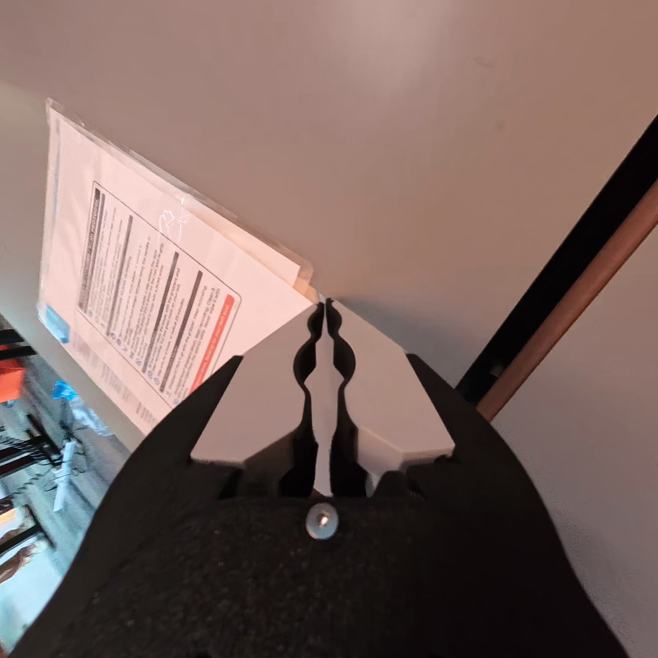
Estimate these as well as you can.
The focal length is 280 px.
Q1. Point (4, 55) and point (574, 600): which one is nearer to the camera?
A1. point (574, 600)

Q2. Is point (521, 348) in excess of 4.9 cm from the lens?
A2. yes

Q3. Is point (334, 463) at a shallower depth than point (11, 606)?
A3. yes

